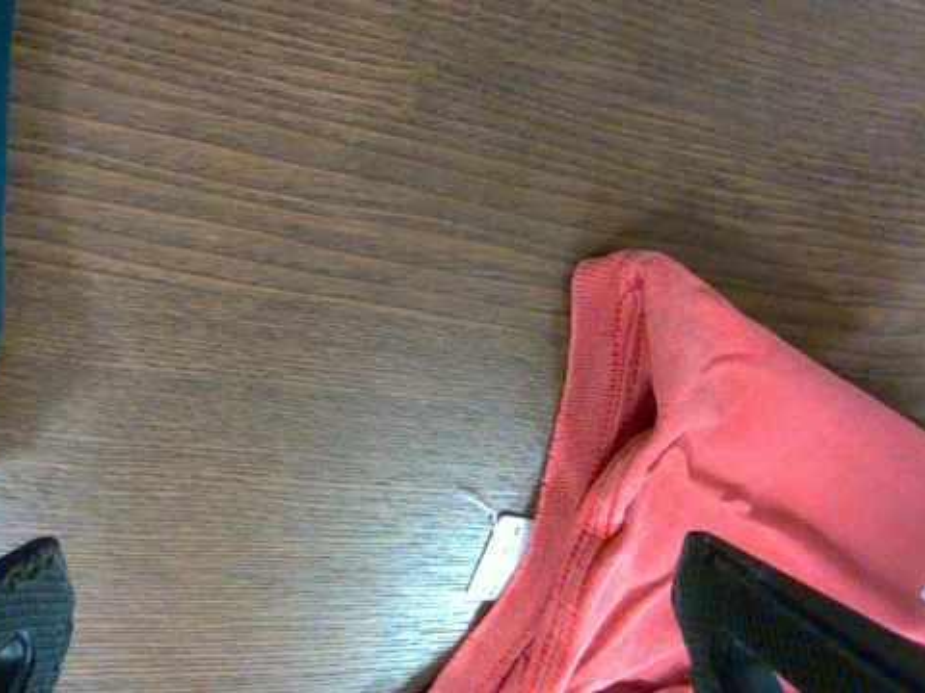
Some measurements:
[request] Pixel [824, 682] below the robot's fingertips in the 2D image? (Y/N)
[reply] Y
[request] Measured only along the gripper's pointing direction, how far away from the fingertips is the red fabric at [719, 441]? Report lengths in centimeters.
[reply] 9.1 cm
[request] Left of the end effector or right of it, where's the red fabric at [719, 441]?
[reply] right
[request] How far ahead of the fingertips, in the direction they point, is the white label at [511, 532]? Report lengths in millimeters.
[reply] 83 mm
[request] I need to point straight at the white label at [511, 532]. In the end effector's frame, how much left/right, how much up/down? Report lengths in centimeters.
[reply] 4.3 cm right, 6.9 cm down
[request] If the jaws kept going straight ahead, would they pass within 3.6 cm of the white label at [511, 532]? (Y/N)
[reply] N
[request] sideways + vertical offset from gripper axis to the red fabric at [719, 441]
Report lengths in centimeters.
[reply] 10.7 cm right, 3.9 cm down
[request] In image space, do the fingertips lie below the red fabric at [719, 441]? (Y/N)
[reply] Y
